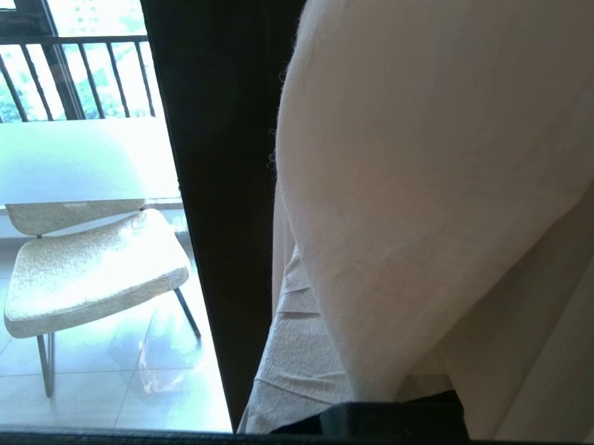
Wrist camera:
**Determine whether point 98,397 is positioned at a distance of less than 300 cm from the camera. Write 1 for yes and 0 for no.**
1

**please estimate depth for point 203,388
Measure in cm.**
Approximately 152.8 cm.

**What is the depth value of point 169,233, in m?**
Maybe 1.676 m.

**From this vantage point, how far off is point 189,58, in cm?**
About 30.8 cm.

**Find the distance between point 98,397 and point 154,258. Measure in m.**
Straight line: 0.567 m.

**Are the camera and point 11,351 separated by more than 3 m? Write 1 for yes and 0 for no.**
0

